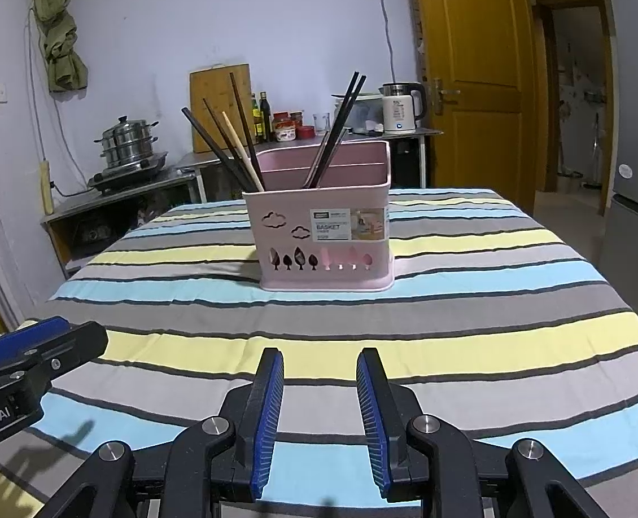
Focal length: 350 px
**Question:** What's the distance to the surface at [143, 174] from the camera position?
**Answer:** 127.4 centimeters.

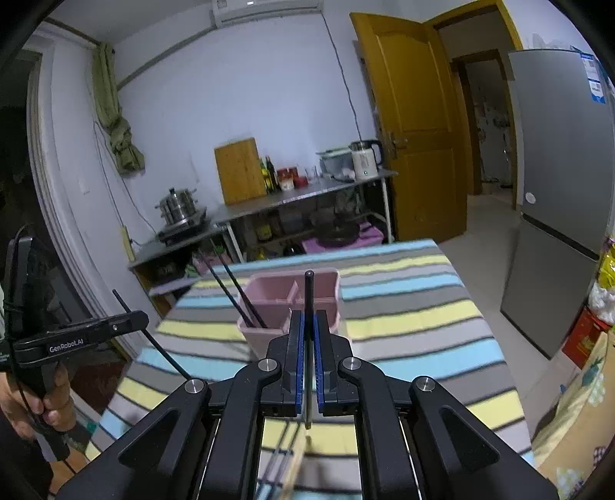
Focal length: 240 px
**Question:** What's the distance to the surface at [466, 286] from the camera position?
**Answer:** 133.5 centimeters.

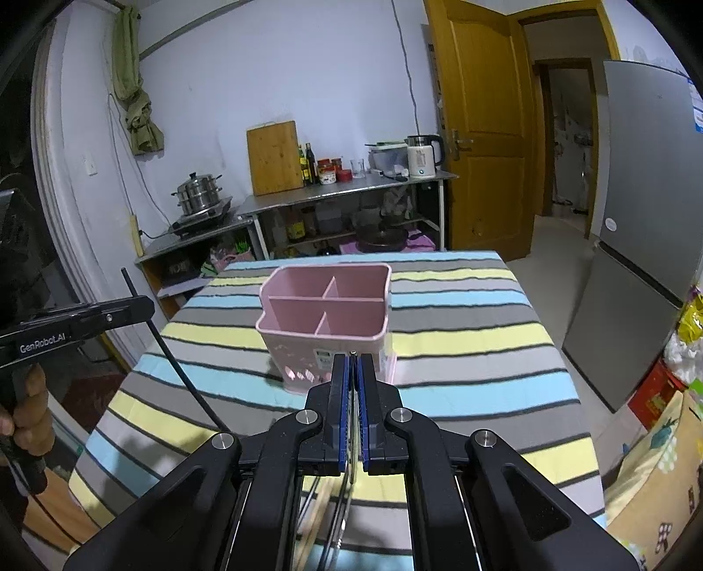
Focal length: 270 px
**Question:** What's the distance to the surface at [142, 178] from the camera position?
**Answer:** 121.4 centimeters.

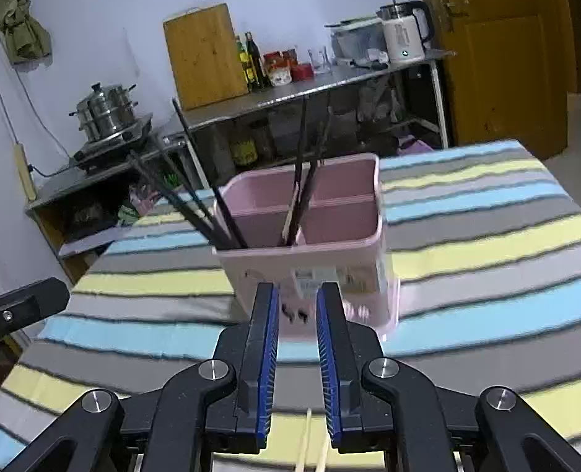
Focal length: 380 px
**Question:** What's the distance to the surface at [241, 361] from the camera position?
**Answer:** 8.9 centimeters.

